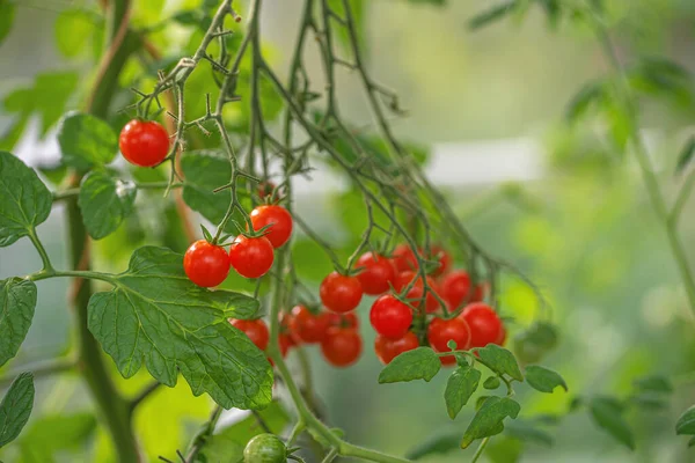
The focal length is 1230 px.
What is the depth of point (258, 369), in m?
0.588
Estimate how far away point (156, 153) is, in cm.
61.3
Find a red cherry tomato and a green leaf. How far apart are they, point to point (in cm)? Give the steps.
Red cherry tomato: at (144, 142), depth ≈ 60.9 cm
Green leaf: at (181, 330), depth ≈ 59.1 cm
Offset in the image plane ≈ 9.4 cm
Depth offset = 60.9 - 59.1 = 1.8 cm
Total distance = √(offset in the image plane² + depth offset²) = √(9.4² + 1.8²) = 9.6 cm
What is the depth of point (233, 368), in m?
0.584
